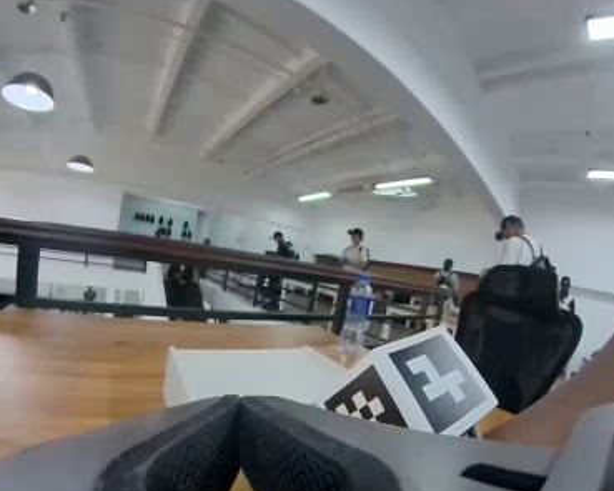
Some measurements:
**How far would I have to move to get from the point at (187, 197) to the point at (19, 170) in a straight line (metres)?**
Taking depth into account, the point at (187, 197) and the point at (19, 170) are 4.07 m apart.

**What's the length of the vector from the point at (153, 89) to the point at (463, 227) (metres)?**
The distance of the point at (153, 89) from the point at (463, 227) is about 6.63 m.

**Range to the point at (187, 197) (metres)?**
The camera is separated from the point at (187, 197) by 5.50 m.

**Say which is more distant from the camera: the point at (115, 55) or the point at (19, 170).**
Depth comparison of the point at (115, 55) and the point at (19, 170): the farther is the point at (19, 170).

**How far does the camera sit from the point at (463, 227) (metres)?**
The camera is separated from the point at (463, 227) by 5.29 m.

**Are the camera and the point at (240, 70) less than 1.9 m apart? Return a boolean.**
False

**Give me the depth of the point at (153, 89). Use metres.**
The z-distance from the camera to the point at (153, 89) is 3.62 m.

